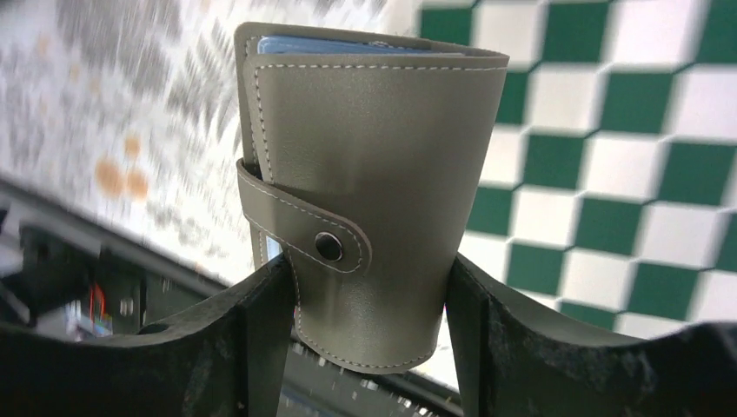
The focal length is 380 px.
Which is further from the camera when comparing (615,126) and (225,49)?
(225,49)

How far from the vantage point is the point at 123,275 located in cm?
41.0

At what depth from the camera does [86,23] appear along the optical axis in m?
0.34

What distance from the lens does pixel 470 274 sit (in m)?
0.11

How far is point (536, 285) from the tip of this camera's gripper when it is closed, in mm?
160

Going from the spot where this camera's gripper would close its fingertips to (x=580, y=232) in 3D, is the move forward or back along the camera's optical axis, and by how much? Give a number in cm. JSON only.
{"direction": "forward", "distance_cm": 8.9}

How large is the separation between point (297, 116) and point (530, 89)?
180 mm

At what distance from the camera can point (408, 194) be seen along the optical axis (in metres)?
0.10

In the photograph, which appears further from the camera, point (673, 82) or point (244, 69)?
point (673, 82)

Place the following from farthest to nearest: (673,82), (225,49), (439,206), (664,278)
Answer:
1. (225,49)
2. (664,278)
3. (673,82)
4. (439,206)

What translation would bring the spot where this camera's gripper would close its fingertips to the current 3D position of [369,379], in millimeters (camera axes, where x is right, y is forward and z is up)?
(-1, 185, -130)

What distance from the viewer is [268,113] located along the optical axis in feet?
0.34

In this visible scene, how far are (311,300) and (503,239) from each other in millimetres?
170

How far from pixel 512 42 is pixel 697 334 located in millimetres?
227

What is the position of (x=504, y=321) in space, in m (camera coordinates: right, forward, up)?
(0.028, 0.079, -0.023)

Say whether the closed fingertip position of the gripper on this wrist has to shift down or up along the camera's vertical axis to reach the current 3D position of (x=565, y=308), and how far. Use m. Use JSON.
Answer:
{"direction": "down", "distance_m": 0.047}

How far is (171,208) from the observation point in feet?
1.20

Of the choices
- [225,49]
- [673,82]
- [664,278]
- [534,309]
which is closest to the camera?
[534,309]

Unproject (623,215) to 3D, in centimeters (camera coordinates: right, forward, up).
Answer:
(15.3, 22.7, -0.2)

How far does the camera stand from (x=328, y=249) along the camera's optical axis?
0.11 metres

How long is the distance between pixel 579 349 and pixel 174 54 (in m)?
0.36

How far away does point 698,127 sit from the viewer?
20.2 centimetres

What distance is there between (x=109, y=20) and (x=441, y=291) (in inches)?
15.13

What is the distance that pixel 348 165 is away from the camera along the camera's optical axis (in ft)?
0.32

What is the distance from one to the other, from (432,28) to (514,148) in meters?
0.09

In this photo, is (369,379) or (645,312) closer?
(645,312)

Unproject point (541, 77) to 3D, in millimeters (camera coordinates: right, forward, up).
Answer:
(101, 223, 81)
